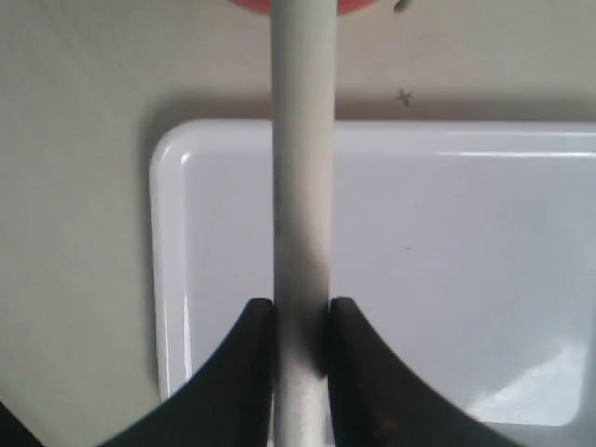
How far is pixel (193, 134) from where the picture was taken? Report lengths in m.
0.244m
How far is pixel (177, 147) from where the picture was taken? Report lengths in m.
0.246m
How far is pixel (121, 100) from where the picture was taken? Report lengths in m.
0.253m
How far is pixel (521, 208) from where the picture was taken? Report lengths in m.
0.246m
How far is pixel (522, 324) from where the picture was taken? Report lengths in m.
0.256m
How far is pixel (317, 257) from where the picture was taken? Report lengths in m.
0.104m
